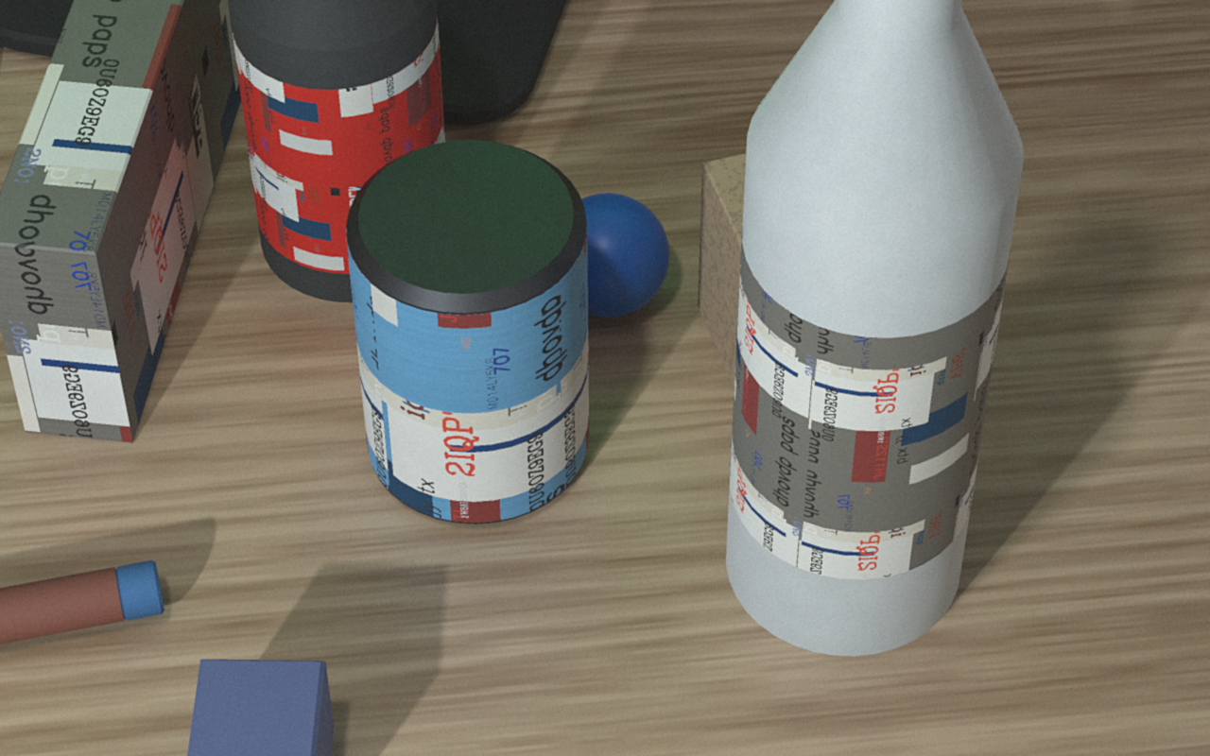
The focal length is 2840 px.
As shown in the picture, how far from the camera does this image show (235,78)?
1.051 m

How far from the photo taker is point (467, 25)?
1.074 m

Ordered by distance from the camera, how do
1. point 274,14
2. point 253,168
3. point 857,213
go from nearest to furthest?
1. point 857,213
2. point 274,14
3. point 253,168

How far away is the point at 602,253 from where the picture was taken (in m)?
0.960

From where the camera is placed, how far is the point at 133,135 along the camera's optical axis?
0.919m

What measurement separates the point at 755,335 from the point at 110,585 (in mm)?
226

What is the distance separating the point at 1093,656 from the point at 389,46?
11.68 inches

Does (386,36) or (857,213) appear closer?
(857,213)

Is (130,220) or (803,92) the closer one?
(803,92)

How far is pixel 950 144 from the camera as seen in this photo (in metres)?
0.748

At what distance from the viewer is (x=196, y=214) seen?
3.315 ft

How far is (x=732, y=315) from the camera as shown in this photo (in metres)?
0.948

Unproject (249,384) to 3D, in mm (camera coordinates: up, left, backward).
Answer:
(-2, 122, -972)

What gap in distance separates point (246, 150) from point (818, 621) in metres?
0.302

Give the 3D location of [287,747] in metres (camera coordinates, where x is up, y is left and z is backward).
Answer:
(-0.108, 0.092, -0.829)

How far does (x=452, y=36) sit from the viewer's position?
107.0 centimetres

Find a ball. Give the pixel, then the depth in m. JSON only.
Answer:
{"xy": [623, 254], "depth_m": 0.961}

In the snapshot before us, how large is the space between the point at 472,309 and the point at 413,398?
0.049 metres
